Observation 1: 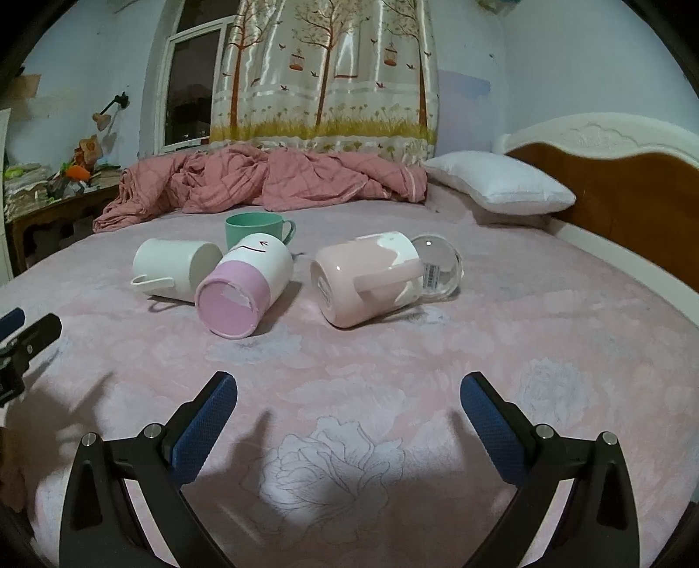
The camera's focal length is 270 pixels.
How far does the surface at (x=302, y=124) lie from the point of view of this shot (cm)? roughly 117.1cm
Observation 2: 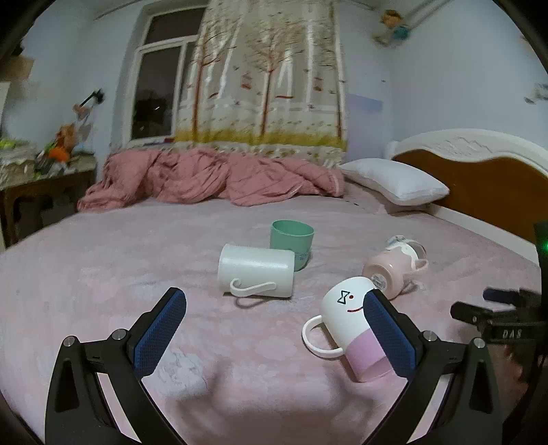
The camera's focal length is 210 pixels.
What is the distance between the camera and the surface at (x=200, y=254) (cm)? roughly 46.6cm
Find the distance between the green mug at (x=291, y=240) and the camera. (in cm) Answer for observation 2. roughly 40.3cm
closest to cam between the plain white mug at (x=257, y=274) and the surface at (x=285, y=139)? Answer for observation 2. the plain white mug at (x=257, y=274)
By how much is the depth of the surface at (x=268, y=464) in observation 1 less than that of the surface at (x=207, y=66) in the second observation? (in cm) 97.9cm
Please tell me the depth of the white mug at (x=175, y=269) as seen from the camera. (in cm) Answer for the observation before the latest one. roughly 25.8cm
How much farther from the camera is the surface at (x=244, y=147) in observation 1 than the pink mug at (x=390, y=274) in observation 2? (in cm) 76.8cm
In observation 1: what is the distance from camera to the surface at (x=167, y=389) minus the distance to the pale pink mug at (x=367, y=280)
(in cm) roughly -7.7cm
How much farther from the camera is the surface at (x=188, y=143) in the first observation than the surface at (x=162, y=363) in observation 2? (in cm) 108.0cm
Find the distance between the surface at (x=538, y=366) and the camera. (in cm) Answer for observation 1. roughly 18.4cm
